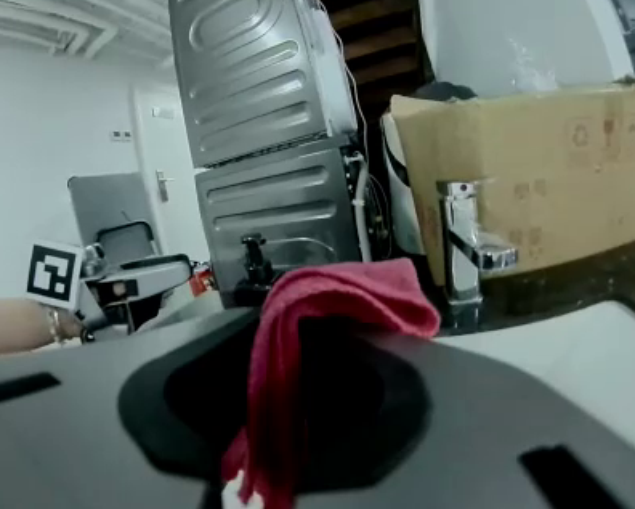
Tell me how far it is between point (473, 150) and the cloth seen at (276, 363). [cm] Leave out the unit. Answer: 36.0
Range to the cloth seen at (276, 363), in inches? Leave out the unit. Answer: 3.9
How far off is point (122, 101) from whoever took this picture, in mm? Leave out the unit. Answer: 1503
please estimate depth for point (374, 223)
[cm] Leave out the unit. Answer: 76.3
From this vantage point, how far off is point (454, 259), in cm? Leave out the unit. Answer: 31.4
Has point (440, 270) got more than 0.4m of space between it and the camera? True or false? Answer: true
